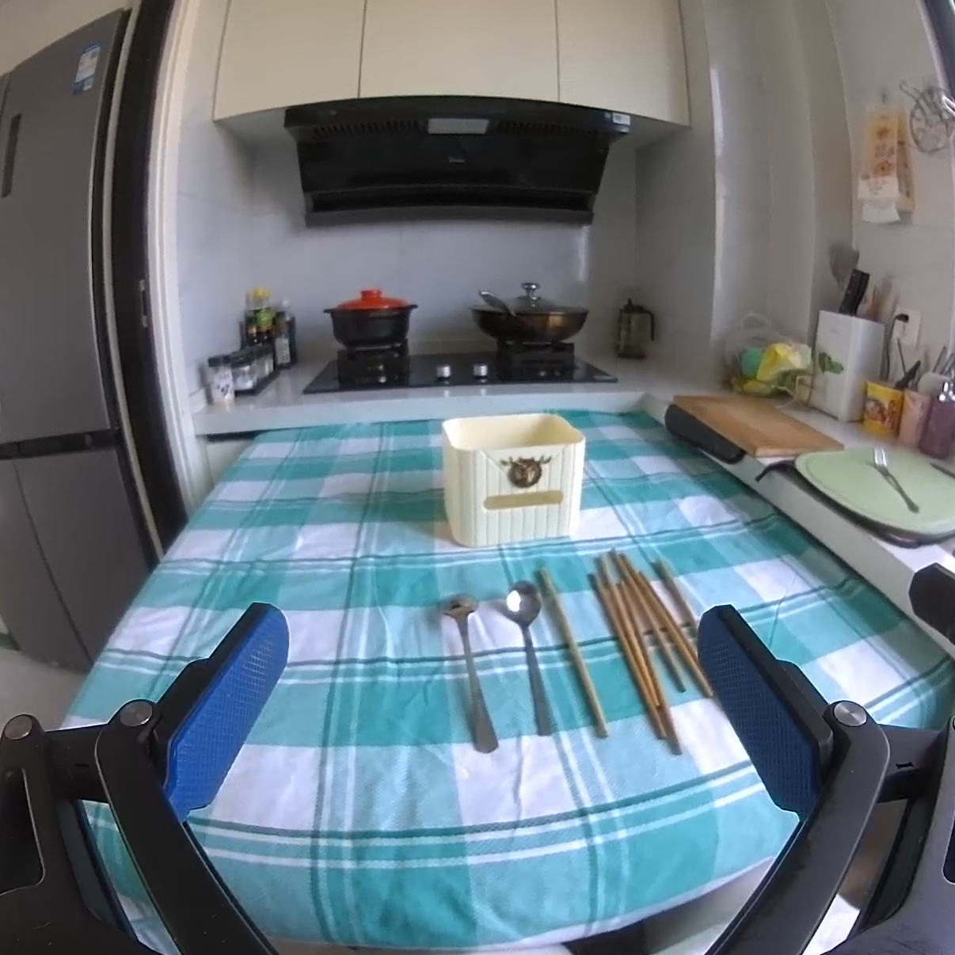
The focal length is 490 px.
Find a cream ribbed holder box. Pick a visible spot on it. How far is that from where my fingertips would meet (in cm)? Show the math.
Where the fingertips would meet: at (489, 596), depth: about 13.1 cm
Cream ribbed holder box: at (514, 471), depth: about 56.4 cm
Forward = object depth - fingertip depth = 56.4 - 13.1 = 43.3 cm
Right of the fingertips: about 2.8 cm
Down from the fingertips: about -3.2 cm
Straight-line distance = sqrt(forward^2 + right^2 + down^2) = sqrt(43.3^2 + 2.8^2 + (-3.2)^2) = 43.5 cm
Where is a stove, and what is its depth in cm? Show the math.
Location: (518, 364)
Opposite edges: (321, 370), (582, 361)
Apparent size = sqrt((582 - 321)^2 + (370 - 361)^2) = 261 px
True size: about 71.8 cm
Depth = focal length * true size / apparent size = 490 * 71.8 / 261 = 134.8 cm
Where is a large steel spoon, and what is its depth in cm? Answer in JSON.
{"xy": [461, 607], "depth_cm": 47.3}
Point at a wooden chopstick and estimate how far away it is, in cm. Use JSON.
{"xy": [602, 589], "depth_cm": 50.5}
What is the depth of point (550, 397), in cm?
106.6
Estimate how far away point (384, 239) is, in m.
1.398
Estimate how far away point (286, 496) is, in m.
0.707
